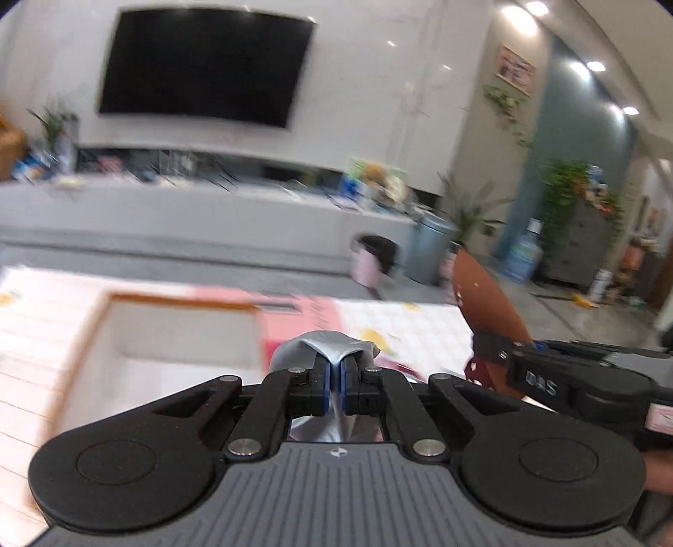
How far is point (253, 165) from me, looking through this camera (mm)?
1756

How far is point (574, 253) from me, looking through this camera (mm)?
2452

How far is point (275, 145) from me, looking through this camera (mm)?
1723

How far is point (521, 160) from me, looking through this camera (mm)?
2179

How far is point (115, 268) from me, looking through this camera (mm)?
1222

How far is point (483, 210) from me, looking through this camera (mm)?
2252

